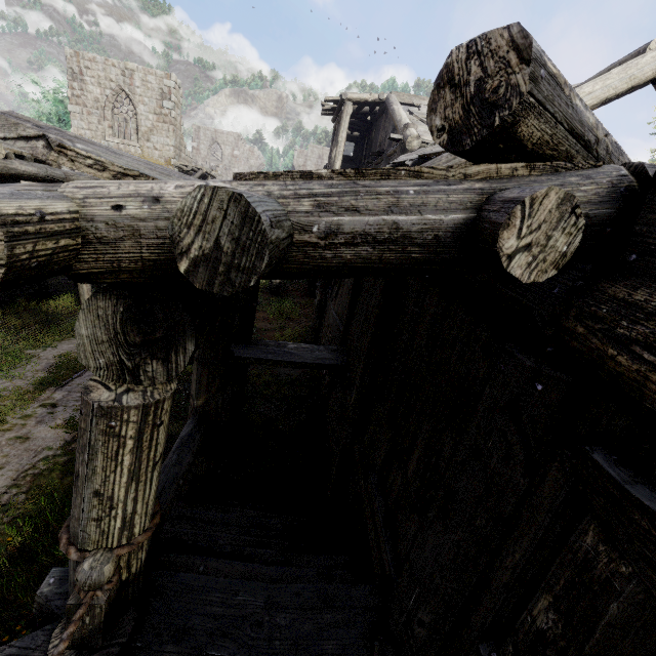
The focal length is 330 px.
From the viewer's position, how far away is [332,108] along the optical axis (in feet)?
61.8

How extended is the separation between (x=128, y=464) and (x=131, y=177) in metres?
1.80

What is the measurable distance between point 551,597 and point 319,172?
2.03 m

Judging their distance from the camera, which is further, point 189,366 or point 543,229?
point 189,366

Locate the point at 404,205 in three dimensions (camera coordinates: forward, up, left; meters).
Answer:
(1.34, 0.50, -0.31)

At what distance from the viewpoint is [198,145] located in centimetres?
4275

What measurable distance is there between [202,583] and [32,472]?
495 cm

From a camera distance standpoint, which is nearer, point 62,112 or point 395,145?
point 395,145

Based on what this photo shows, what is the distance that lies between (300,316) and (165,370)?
46.0 ft

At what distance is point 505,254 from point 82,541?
8.41 feet

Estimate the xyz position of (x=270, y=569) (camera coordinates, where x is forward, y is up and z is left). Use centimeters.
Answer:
(291, -214, 51)

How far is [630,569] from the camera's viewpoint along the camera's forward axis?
1103mm

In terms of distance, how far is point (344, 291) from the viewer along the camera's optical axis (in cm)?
797

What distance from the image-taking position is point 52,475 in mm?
5480

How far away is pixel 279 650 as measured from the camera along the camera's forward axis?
7.09 feet

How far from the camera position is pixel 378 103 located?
664 inches

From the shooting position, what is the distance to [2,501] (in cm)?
487

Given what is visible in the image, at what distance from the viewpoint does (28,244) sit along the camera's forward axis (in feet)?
3.40

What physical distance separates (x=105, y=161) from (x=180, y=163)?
976 inches

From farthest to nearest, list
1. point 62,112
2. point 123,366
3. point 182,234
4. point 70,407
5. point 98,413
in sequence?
point 62,112 > point 70,407 > point 123,366 > point 98,413 > point 182,234

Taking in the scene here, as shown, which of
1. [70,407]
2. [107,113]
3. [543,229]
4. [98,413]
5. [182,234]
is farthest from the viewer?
[107,113]

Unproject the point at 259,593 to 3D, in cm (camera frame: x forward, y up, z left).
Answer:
(246, -200, 51)

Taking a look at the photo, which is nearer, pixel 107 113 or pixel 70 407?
pixel 70 407
